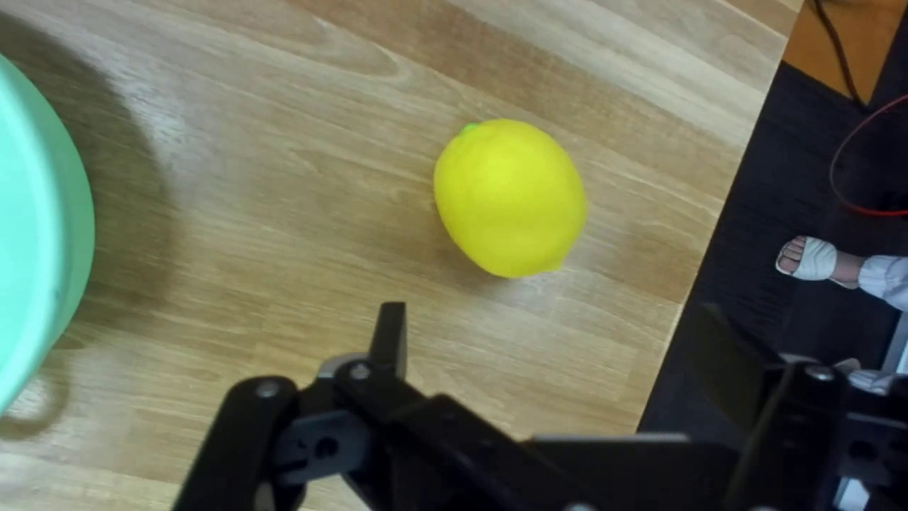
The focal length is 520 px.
Q1. Please estimate how far the lemon at (510,199) lies from the green pot at (74,213).
A1. Approx. 12.9 cm.

Q2. In the real world, how wide is the lemon at (510,199)?
A2. Approx. 5.1 cm.

Q3. Estimate the distance between the camera and the lemon at (510,199).
A3. Approx. 16.9 cm.

